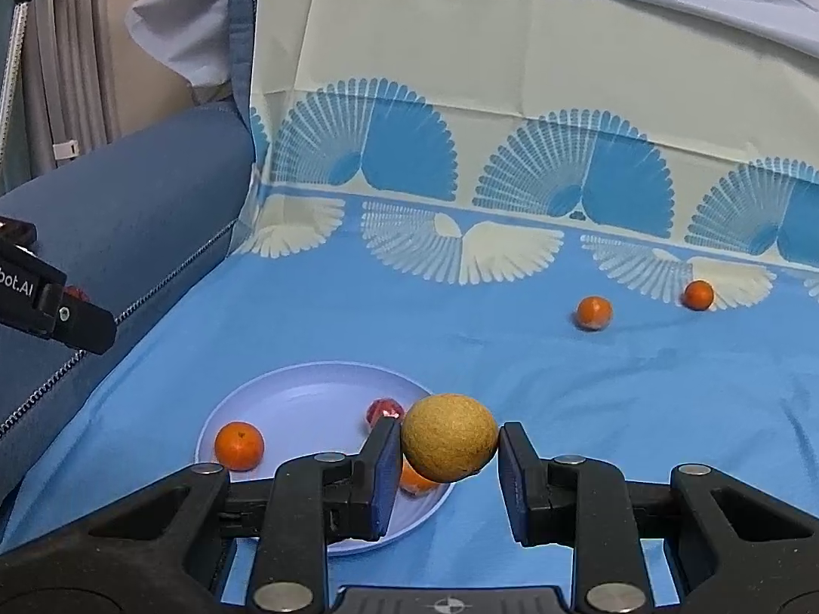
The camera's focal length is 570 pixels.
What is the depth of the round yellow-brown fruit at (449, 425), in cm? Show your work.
Physical size ≈ 2.2 cm
Opposite edges: (449, 394), (449, 483)
Size in the image = 483 - 394 = 89 px
Depth = focal length * physical size / size in the image = 570 * 2.2 / 89 = 14.1 cm
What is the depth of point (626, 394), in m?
0.492
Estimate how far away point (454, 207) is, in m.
0.769
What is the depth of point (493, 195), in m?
0.759
